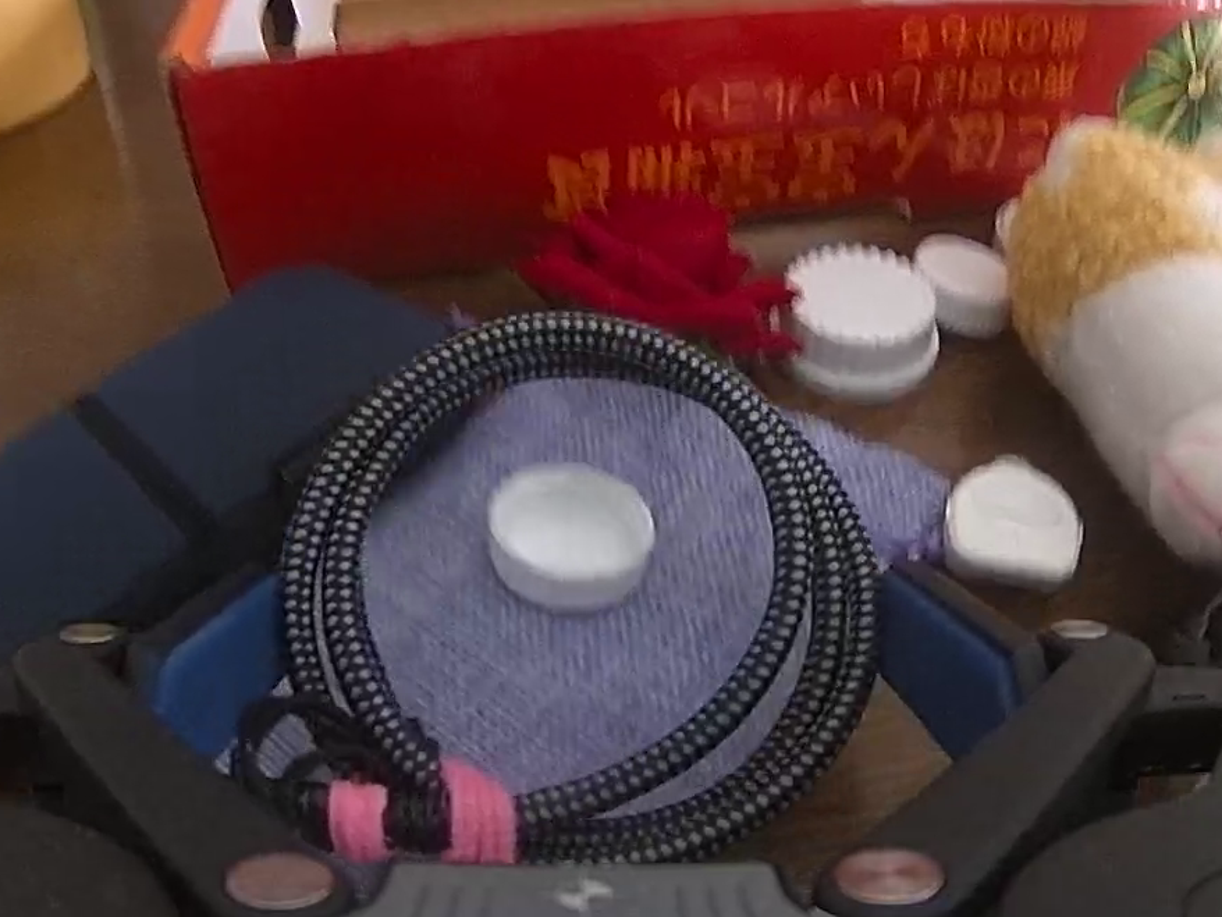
**What should the robot do to move the red cardboard box located at [436, 56] to where the small white cap located at [567, 533] is? Give the distances along the camera's left/right, up/down and forward/back. (Unit: meters) Roughly is fine. Use signs: + is right and down and forward.**
[0.03, 0.10, -0.05]

**Does the small white cap located at [567, 533] span more than 0.07 metres in width? Reply YES or NO.**
NO

